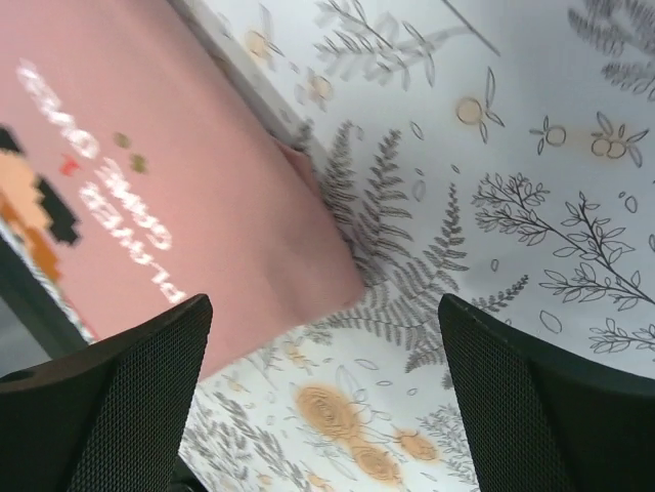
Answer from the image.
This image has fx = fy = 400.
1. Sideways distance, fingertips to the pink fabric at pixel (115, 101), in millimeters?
97 mm left
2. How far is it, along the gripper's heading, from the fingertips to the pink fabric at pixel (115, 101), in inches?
3.5 in
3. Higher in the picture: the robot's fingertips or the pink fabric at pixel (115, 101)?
the pink fabric at pixel (115, 101)
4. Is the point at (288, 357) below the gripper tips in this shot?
yes
